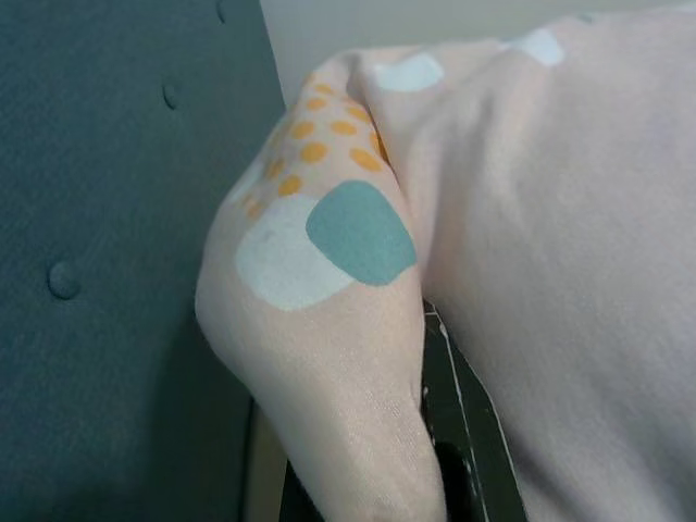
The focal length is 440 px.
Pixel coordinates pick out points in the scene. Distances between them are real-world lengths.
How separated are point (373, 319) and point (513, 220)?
38mm

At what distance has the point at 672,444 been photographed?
0.226 ft

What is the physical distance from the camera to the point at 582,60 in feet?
0.359

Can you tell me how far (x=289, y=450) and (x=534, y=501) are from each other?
0.043 meters

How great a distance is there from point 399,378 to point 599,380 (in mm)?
35

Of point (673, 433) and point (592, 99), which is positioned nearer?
point (673, 433)

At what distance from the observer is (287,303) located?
68mm

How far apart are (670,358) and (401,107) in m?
0.076

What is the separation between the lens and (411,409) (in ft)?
0.211

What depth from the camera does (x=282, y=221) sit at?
7.6cm

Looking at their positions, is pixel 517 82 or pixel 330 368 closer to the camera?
pixel 330 368

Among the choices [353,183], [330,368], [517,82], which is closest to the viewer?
[330,368]

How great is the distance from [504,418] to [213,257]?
5.8 cm

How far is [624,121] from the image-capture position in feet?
0.314

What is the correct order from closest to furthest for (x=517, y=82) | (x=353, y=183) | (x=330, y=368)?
(x=330, y=368) → (x=353, y=183) → (x=517, y=82)

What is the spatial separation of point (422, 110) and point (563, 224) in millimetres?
45

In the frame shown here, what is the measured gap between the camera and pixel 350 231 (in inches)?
2.96

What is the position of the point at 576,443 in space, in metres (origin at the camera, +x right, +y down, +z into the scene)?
(0.036, 0.030, 0.074)

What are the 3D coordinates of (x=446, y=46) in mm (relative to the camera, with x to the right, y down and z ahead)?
(26, -60, 127)

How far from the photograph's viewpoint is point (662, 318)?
0.236ft

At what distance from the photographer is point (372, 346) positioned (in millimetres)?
66

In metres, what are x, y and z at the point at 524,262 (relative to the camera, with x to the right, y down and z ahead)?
(0.031, 0.001, 0.083)
